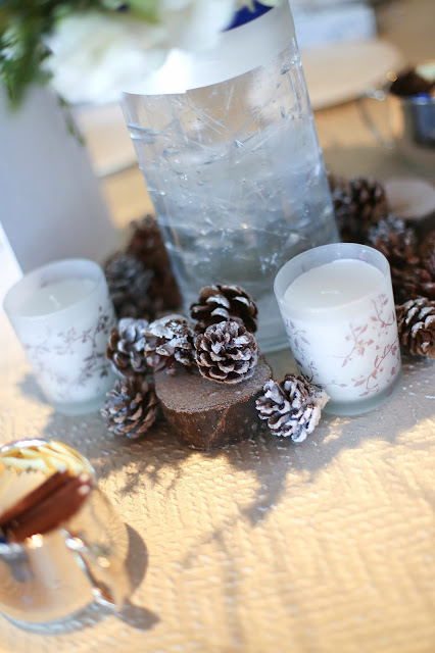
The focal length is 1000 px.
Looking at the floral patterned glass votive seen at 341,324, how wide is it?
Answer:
Probably around 5.9 cm.
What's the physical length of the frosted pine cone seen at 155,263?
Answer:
Around 6.5 cm, longest side.
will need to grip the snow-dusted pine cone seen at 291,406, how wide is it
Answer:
I'd estimate 3.5 cm.
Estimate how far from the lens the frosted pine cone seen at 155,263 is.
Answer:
Estimated at 69.9 cm.
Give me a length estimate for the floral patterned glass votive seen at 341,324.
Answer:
I'd say 9.1 cm.
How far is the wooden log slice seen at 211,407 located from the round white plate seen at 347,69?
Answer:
I get 50.4 cm.
